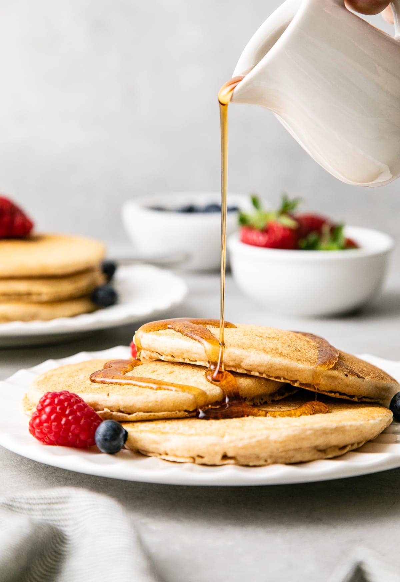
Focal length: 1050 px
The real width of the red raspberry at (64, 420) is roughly 0.022 m.
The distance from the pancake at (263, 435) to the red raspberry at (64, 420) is 0.080 m.
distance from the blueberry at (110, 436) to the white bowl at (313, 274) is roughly 0.281 m
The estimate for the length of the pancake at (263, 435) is 0.104 m.
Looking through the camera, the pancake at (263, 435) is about 0.406 m away.
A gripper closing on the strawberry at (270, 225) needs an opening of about 0.037 m.
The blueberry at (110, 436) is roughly 0.013 m across.
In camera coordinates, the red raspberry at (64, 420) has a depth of 0.420 m.
